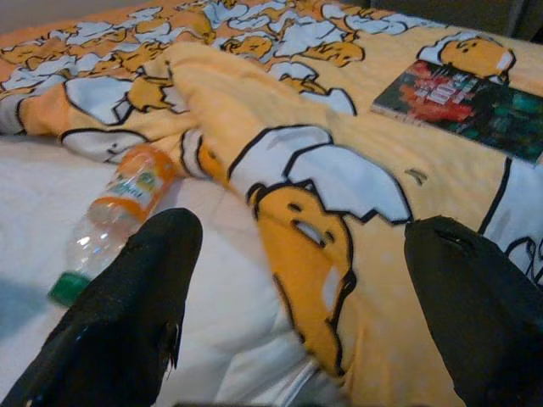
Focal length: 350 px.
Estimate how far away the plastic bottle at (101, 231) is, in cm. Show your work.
Actual size ≈ 17.4 cm
Endpoints: (51, 299), (162, 152)
Size in the image = sqrt((162 - 51)^2 + (299 - 152)^2) = 184 px
Depth = focal length * actual size / size in the image = 350 * 17.4 / 184 = 33.1 cm
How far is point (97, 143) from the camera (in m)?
0.448
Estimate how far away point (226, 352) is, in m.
0.282
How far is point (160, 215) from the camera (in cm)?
9.5
